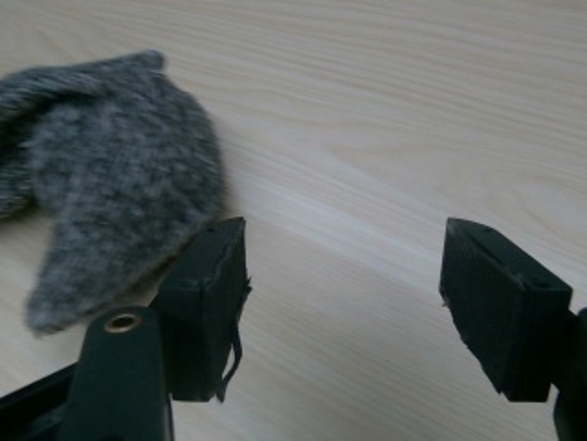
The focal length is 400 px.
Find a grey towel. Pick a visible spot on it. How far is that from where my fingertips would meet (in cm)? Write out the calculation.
Where the fingertips would meet: at (342, 243), depth ≈ 11.2 cm
Grey towel: at (83, 138), depth ≈ 15.7 cm
Forward = object depth - fingertip depth = 15.7 - 11.2 = 4.5 cm
Right of the fingertips ≈ -9.9 cm
Down from the fingertips ≈ -3.9 cm
Total distance = √(forward² + right² + down²) = √(4.5² + (-9.9)² + (-3.9)²) = 11.6 cm
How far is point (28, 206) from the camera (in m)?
0.211
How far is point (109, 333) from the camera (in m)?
0.064
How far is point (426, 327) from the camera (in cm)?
15.7
